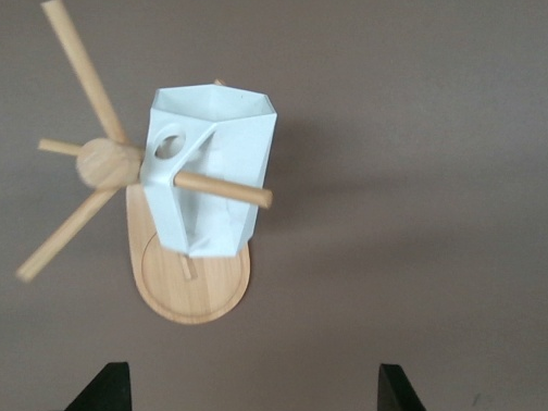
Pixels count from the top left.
Operator: Is the separation between the point at (x=260, y=226) and the camera under 1 m? True or false?
Robot: true
Operator: Identify the one closer to the camera: the post at (x=109, y=165) or the point at (x=381, y=302).
Robot: the post at (x=109, y=165)
Operator: From the camera, how far is the cup at (x=222, y=149)?
Robot: 0.237 m
Operator: how far away is the point at (x=300, y=198) from the camera in this shot
Robot: 0.511 m
